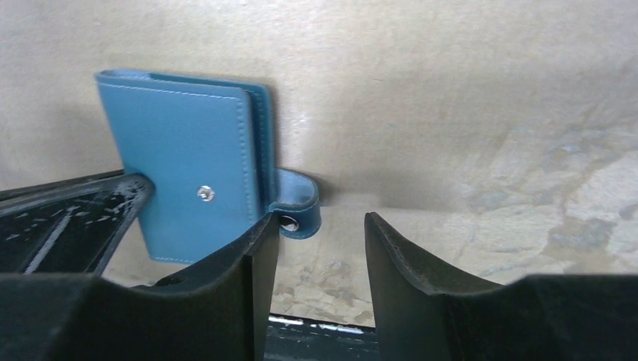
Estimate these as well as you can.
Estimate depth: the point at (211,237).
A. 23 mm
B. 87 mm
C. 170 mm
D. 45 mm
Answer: C. 170 mm
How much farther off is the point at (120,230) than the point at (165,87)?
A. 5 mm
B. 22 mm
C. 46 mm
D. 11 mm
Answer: B. 22 mm
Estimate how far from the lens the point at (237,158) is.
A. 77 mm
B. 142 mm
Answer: B. 142 mm
